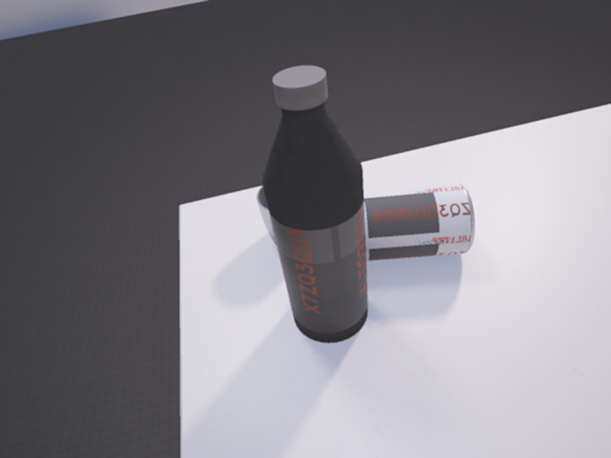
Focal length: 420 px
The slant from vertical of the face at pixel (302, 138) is 26°.
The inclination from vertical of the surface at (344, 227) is 0°.
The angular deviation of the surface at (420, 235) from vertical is 21°.
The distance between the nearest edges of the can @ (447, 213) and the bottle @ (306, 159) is 0.8 cm.
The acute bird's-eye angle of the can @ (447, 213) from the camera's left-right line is 0°.
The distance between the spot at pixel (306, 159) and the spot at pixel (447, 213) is 17.4 cm.
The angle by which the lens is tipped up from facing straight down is 49°.
